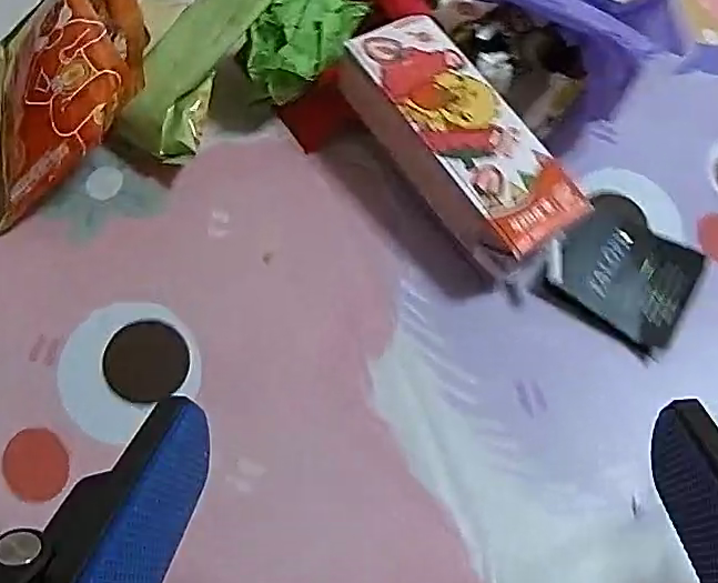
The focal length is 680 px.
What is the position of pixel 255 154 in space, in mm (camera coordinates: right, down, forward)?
(-56, -72, 360)

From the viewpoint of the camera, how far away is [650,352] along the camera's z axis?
1.038 feet

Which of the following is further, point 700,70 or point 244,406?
point 700,70

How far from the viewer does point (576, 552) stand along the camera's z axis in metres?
0.27

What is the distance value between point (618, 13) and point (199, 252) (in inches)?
10.42

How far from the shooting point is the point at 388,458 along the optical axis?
289mm

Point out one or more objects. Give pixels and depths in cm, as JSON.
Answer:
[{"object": "purple bag", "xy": [576, 19], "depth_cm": 31.6}, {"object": "black packet", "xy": [627, 278], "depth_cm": 32.5}, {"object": "green wrapper", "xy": [189, 61], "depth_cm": 33.5}, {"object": "red drink carton", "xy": [465, 139], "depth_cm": 31.2}, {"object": "orange snack bag", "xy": [62, 86], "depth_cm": 32.3}]

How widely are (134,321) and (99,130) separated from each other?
9.5 cm

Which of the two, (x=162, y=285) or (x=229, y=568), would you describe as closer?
(x=229, y=568)

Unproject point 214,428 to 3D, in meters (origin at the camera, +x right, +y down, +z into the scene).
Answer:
(-0.063, 0.060, 0.291)

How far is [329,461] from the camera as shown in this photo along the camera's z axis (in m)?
0.29

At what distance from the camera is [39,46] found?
1.109ft

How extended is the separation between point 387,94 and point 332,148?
0.06 meters

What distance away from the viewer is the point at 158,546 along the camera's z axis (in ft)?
0.32

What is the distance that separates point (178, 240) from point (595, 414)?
0.22 meters

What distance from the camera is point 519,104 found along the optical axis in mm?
355

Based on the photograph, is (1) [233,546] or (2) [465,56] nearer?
(1) [233,546]

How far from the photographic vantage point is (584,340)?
0.32 metres
